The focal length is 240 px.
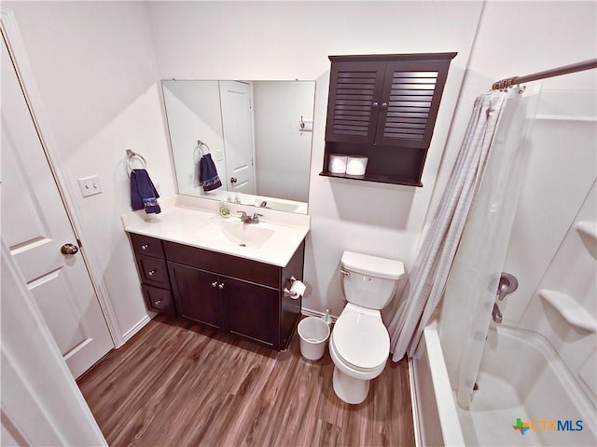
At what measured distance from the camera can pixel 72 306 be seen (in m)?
1.46

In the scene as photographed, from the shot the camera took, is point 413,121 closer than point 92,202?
Yes

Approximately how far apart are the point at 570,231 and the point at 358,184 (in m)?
1.07

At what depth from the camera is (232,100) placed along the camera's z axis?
170 cm

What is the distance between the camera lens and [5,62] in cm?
104

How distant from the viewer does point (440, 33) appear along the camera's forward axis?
3.97 feet

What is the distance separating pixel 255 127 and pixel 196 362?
66.6 inches

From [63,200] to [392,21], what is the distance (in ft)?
6.49

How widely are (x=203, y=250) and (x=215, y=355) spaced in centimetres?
81

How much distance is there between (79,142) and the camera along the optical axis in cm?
135

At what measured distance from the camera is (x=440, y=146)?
1.38 m

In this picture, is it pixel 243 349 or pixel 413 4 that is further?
pixel 243 349

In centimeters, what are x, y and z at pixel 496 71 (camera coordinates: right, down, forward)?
(97, -75, 119)

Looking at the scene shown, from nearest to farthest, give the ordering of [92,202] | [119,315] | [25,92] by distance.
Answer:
[25,92] → [92,202] → [119,315]

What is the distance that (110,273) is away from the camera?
1.64 metres

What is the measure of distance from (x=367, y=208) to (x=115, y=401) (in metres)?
1.96

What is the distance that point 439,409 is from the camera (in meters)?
1.12

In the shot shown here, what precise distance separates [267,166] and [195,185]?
26.7 inches

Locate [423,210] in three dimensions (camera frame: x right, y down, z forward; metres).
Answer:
(0.78, -0.08, 1.53)

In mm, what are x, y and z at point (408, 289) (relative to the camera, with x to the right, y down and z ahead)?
(738, 443, 1645)

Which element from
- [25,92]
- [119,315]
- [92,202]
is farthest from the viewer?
[119,315]

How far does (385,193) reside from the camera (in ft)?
5.12

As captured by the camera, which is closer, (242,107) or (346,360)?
(346,360)
